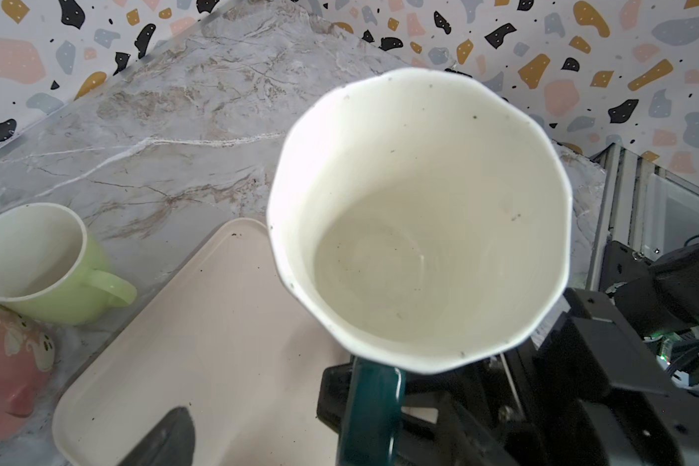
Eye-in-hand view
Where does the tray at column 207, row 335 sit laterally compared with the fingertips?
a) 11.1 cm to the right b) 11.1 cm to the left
b
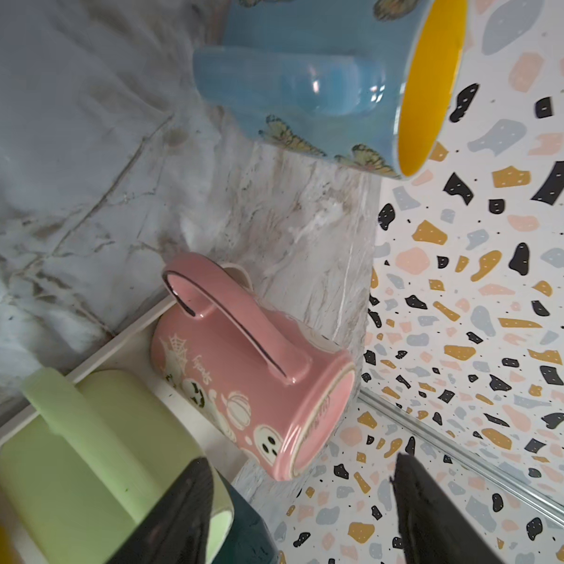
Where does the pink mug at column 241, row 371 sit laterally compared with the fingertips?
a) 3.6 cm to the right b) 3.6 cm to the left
b
